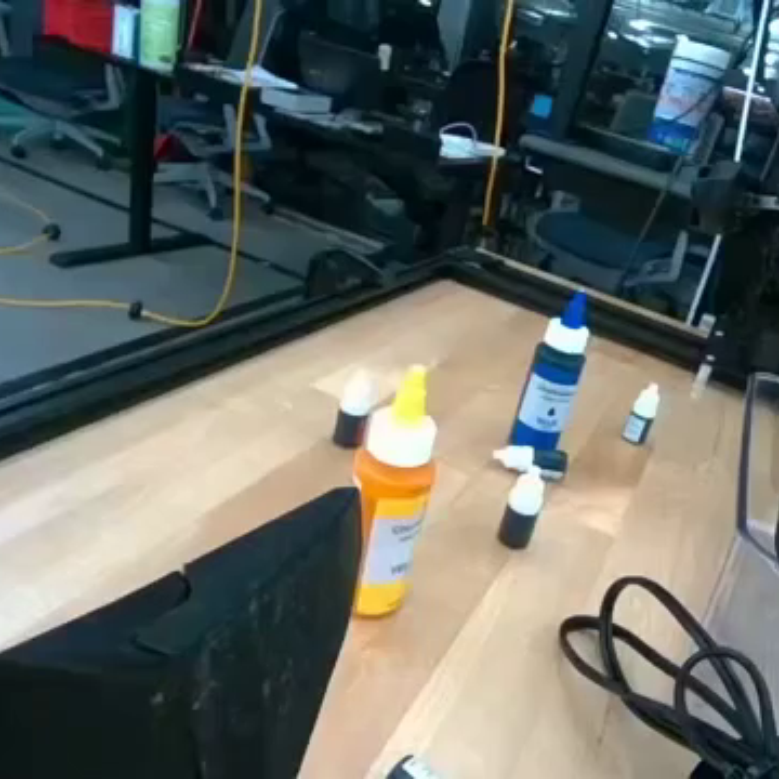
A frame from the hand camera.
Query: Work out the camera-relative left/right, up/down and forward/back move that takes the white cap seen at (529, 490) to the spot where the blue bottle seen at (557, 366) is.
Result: 2.1 centimetres right, 7.2 centimetres up and 5.2 centimetres forward.
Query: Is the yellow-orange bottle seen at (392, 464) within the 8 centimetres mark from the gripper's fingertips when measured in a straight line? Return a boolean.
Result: False
